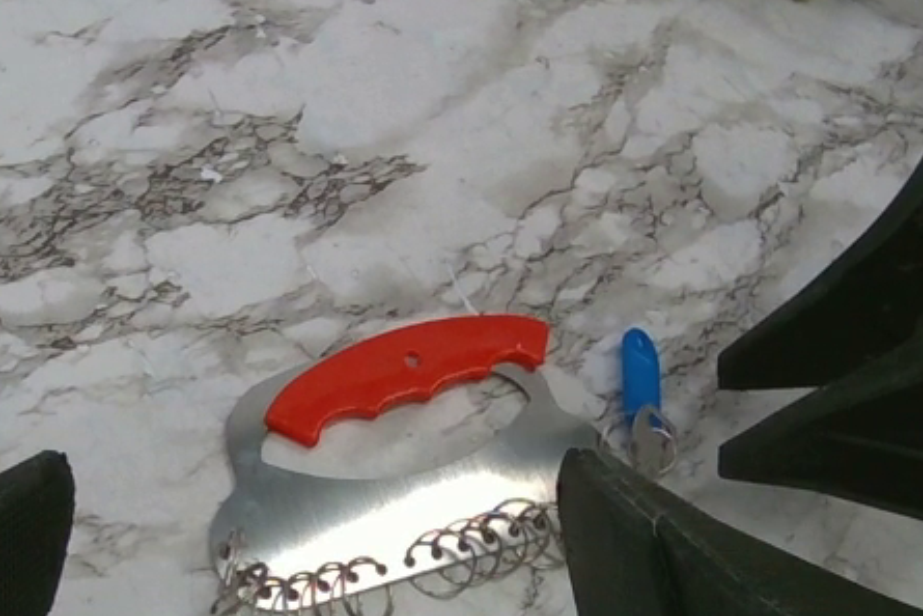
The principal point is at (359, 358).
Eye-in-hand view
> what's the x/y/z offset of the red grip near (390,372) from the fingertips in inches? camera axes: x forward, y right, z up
(6.9, 0.7, 0.5)
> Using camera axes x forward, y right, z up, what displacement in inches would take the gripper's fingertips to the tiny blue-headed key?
(7.8, 4.6, 0.7)
